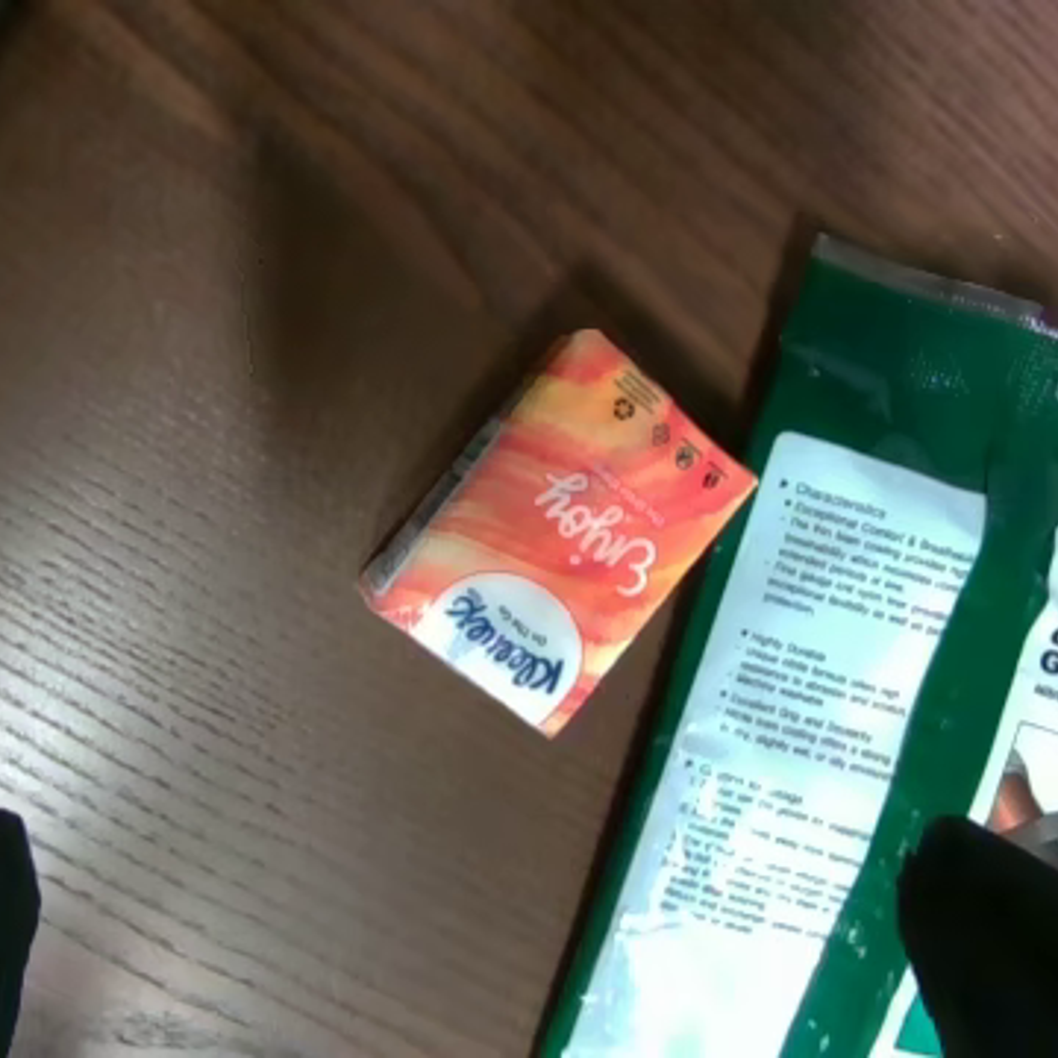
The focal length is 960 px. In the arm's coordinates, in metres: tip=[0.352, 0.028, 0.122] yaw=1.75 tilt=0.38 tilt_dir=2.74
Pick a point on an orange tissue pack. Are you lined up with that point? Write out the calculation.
Orange tissue pack: at (559, 530)
Where the gripper would land: (334, 593)
Gap right in the picture ≈ 0.045 m
Gap up in the picture ≈ 0.018 m
Picture right, in the arm's axes = (cos(yaw), sin(yaw)) = (cos(1.75), sin(1.75)) = (-0.178, 0.984)
Picture up, in the arm's axes = (-sin(yaw), cos(yaw)) = (-0.984, -0.178)
Move = gap right × picture right + gap up × picture up = 0.045 × (-0.178, 0.984) + 0.018 × (-0.984, -0.178) = (-0.026, 0.041) m
Target = tip + move = (0.352, 0.028) + (-0.026, 0.041) = (0.326, 0.069) m
Length of the move = √((-0.026)² + 0.041²) = 0.049 m
Lined up (within 0.02 m)? 0.049 ≥ 0.02, so no
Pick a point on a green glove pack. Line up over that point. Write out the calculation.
Green glove pack: at (924, 733)
Where the gripper would land: (334, 593)
Gap right in the picture ≈ 0.133 m
Gap up in the picture ≈ -0.030 m
Picture right, in the arm's axes = (cos(yaw), sin(yaw)) = (cos(1.75), sin(1.75)) = (-0.178, 0.984)
Picture up, in the arm's axes = (-sin(yaw), cos(yaw)) = (-0.984, -0.178)
Move = gap right × picture right + gap up × picture up = 0.133 × (-0.178, 0.984) + (-0.030) × (-0.984, -0.178) = (0.006, 0.136) m
Target = tip + move = (0.352, 0.028) + (0.006, 0.136) = (0.358, 0.164) m
Length of the move = √(0.006² + 0.136²) = 0.136 m
Lined up before moving (within 0.02 m)? 0.136 ≥ 0.02, so no
